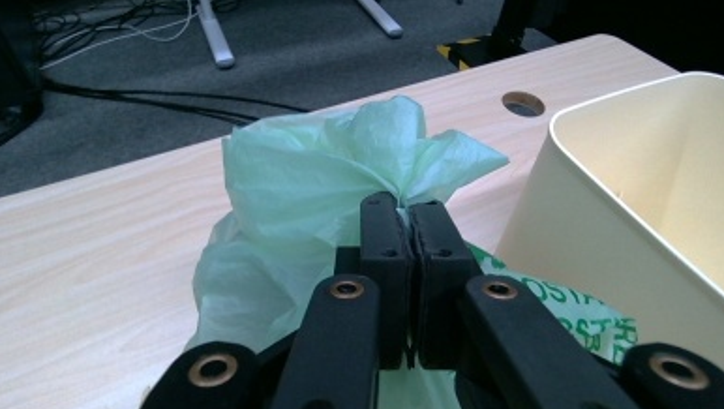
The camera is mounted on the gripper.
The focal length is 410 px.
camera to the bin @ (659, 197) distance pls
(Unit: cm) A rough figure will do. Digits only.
31

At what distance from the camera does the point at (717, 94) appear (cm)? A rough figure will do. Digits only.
26

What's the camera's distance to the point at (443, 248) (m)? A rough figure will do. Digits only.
0.08

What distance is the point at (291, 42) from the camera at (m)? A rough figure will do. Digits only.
1.76

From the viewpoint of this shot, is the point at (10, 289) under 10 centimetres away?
Nope.

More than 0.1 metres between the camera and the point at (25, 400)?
Yep.

